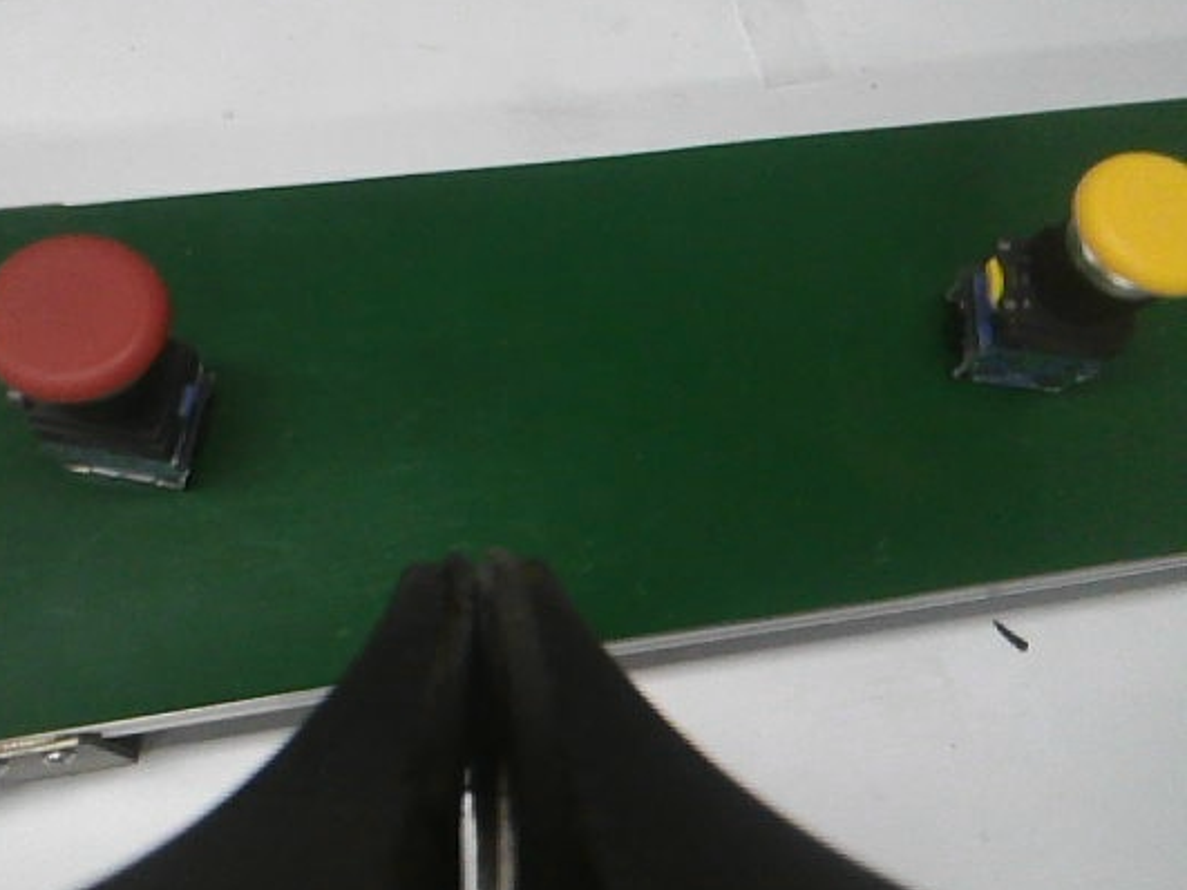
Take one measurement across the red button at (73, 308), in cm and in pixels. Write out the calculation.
Actual size ≈ 3.7 cm
Endpoints: (73, 235), (73, 401)
Size in the image = 401 − 235 = 166 px
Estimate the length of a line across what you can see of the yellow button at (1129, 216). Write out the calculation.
Actual size ≈ 3.2 cm
Endpoints: (1129, 153), (1129, 282)
Size in the image = 282 − 153 = 129 px
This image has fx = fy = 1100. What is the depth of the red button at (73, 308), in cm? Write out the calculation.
Distance = focal length × actual size ÷ size in the image = 1100 × 3.7 ÷ 166 = 24.5 cm
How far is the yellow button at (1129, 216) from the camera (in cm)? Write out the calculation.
Distance = focal length × actual size ÷ size in the image = 1100 × 3.2 ÷ 129 = 27.3 cm
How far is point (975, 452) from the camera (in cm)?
31.9
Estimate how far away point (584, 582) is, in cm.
29.4
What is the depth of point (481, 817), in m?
0.10
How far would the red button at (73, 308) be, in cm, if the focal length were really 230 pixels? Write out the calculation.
Distance = focal length × actual size ÷ size in the image = 230 × 3.7 ÷ 166 = 5.1 cm
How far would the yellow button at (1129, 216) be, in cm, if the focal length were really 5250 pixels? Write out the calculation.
Distance = focal length × actual size ÷ size in the image = 5250 × 3.2 ÷ 129 = 130.2 cm
